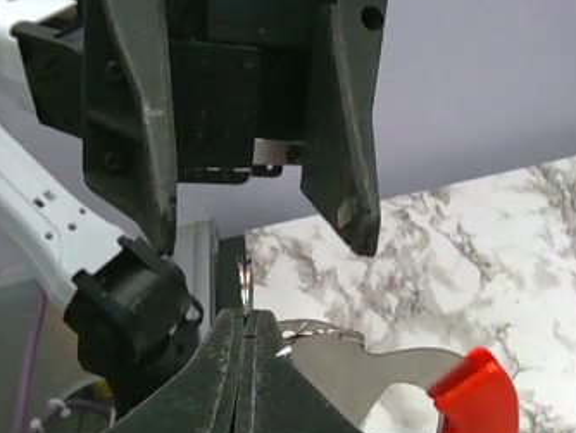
what is distance between the spot at pixel (533,178) and the spot at pixel (130,35)
Give it in centimetres. 65.3
Find the distance between the spot at pixel (187,85) and the spot at pixel (369,325). Give it in centimetres. 42.1
I want to know how far the spot at pixel (369,325) is from the camera. Give it in centimetres. 61.0
Any idea how far the spot at pixel (43,119) is from the spot at pixel (95,76), in centimetres? 17.6
